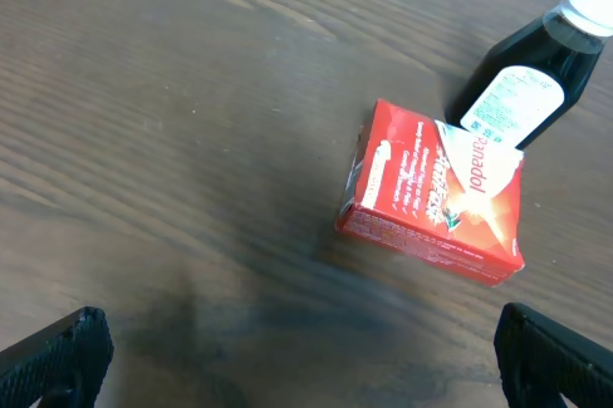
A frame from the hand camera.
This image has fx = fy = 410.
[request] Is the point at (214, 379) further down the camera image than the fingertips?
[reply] yep
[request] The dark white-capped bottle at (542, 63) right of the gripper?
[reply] yep
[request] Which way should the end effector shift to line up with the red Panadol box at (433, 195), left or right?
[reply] right
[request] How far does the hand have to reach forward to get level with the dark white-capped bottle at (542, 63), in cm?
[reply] about 13.5 centimetres
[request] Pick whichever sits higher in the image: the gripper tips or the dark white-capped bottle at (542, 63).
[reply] the dark white-capped bottle at (542, 63)
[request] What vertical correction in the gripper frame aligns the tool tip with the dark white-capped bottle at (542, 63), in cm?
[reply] 3.7 centimetres up
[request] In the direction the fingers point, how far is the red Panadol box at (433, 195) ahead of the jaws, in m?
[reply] about 0.103 metres
